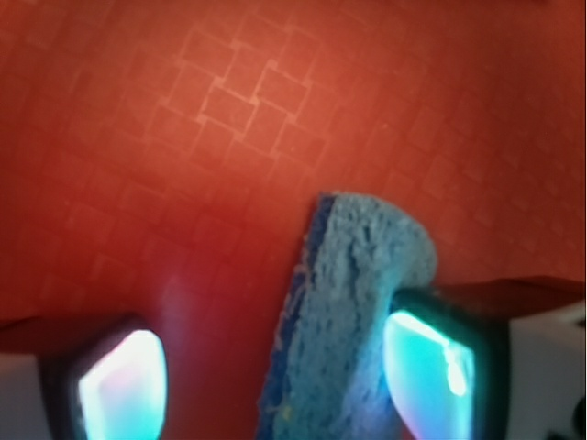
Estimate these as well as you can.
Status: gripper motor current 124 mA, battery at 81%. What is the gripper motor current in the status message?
124 mA
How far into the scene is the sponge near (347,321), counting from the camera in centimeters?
Roughly 8.0 centimetres from the viewpoint.
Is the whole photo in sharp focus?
No, the photo is rather soft and blurry, especially around the gripper fingers.
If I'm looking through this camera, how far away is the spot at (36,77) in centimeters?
Roughly 7.4 centimetres.
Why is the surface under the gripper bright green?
The surface isn't green; it's red or orange-red.
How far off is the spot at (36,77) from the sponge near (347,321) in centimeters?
Straight line: 10.5 centimetres.
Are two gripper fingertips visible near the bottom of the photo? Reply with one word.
Yes
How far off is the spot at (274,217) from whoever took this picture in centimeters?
Estimated at 8.5 centimetres.
